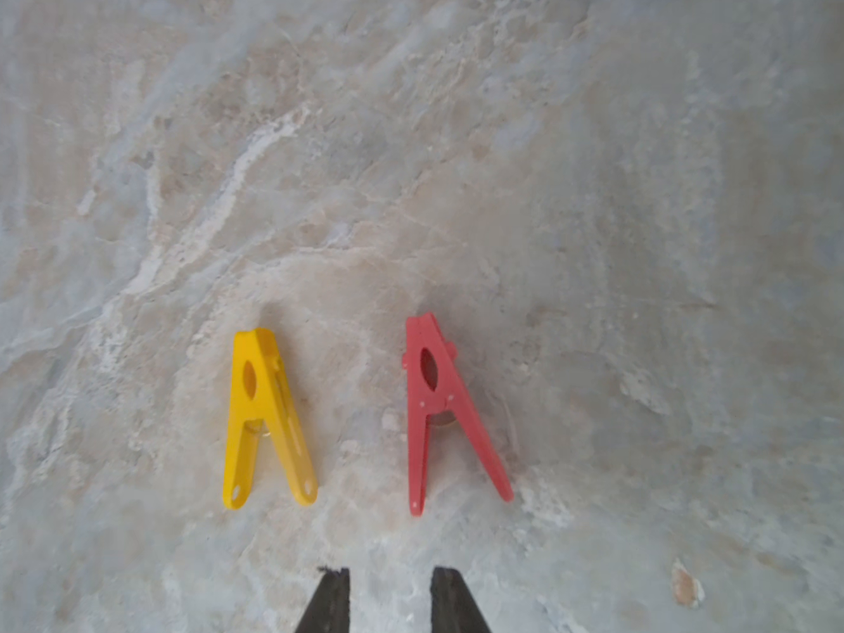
Which side would I find the laid-out red clothespin at (431, 403) on relative to my fingers, left or right? Format: JSON
Answer: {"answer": "right"}
Is the laid-out red clothespin at (431, 403) beyond where the jaws end up after a 0.09 meters advance along their pointing direction? Format: JSON
Answer: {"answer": false}
